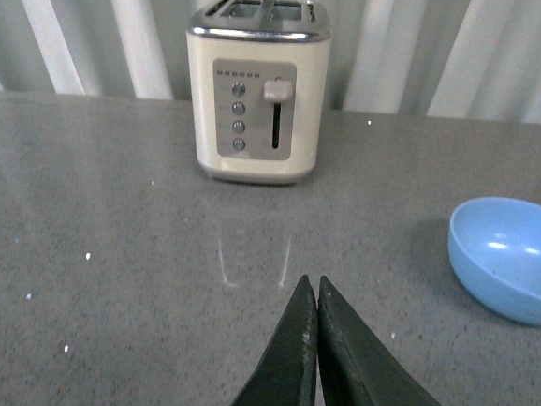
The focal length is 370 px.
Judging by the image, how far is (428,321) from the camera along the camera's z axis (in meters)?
0.31

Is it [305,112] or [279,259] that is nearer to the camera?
[279,259]

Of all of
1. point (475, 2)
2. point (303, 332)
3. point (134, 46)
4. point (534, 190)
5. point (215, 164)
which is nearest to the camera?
point (303, 332)

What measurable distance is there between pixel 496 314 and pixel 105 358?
0.32m

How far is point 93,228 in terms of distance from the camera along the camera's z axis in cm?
39.7

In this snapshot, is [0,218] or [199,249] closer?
[199,249]

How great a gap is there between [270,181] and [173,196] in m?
0.12

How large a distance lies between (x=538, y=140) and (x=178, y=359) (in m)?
0.68

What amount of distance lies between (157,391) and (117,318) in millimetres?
77

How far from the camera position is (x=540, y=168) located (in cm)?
54.7

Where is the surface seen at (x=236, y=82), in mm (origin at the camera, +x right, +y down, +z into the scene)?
(-35, -124, 386)

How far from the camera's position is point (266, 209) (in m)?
0.44

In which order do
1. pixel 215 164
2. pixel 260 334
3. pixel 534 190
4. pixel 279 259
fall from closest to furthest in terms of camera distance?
pixel 260 334
pixel 279 259
pixel 215 164
pixel 534 190

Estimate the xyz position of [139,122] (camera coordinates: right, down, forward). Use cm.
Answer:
(-22.4, -13.8, 64.3)

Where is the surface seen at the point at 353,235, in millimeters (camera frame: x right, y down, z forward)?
(89, 35, 399)

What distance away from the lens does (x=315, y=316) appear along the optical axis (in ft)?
0.27

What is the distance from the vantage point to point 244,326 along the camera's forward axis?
0.30 m

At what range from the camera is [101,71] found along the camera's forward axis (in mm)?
701

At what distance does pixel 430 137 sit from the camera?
0.63m

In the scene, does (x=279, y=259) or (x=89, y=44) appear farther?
(x=89, y=44)

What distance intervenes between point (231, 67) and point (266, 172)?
0.12 meters

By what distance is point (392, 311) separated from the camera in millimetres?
314

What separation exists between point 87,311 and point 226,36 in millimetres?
279
